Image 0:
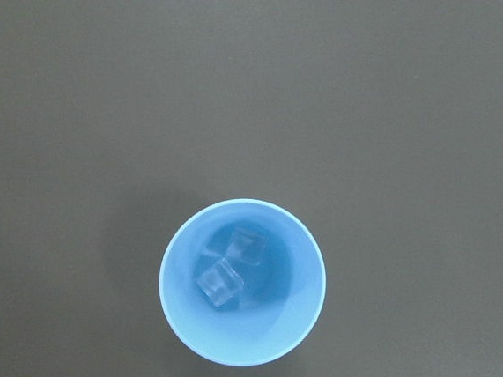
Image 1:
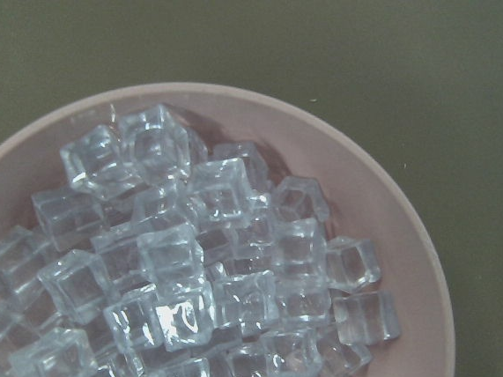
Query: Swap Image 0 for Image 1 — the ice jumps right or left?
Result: right
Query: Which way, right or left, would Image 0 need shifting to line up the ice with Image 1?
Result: right
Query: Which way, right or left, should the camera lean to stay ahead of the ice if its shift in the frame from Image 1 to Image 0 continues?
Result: left
